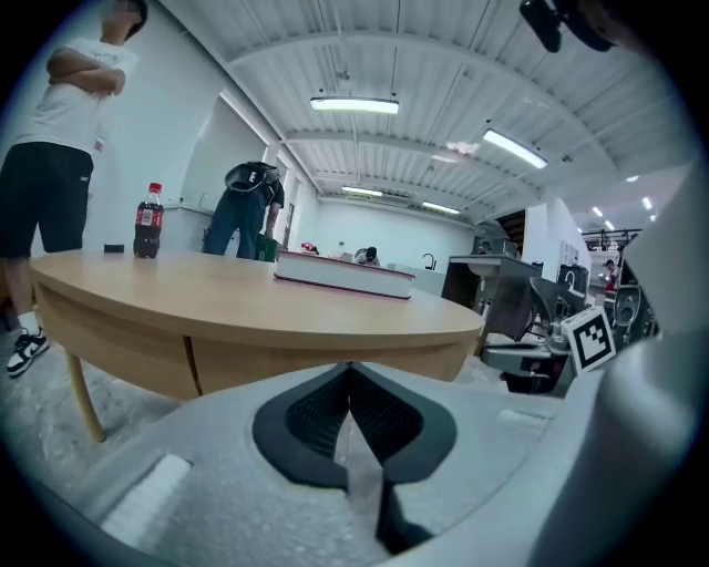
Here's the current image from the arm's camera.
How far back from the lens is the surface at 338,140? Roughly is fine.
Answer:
262 cm
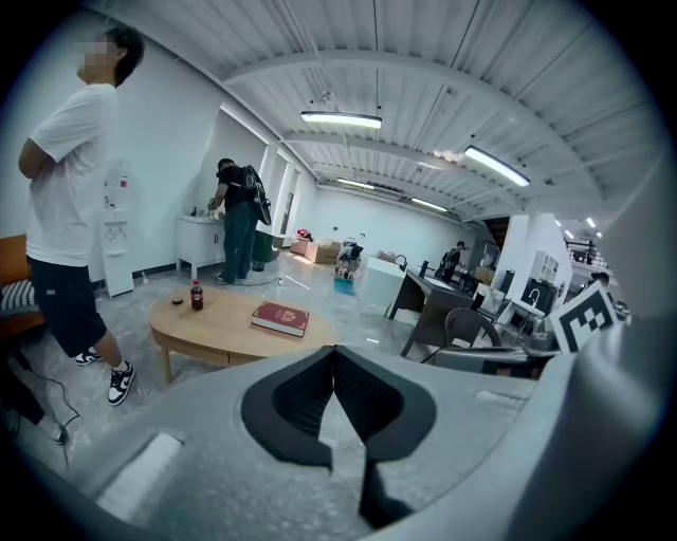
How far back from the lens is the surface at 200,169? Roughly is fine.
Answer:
170 cm
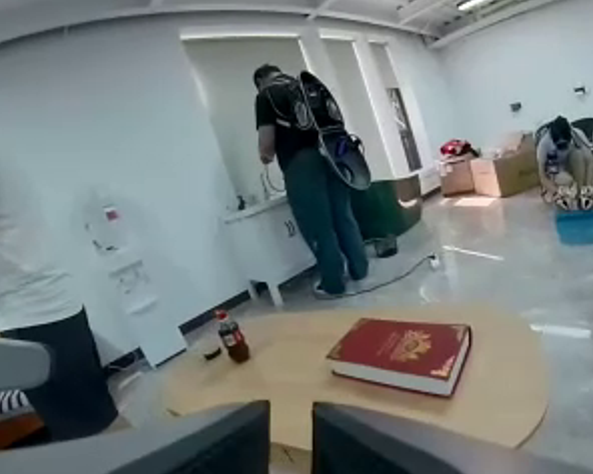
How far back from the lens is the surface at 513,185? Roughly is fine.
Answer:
317 cm
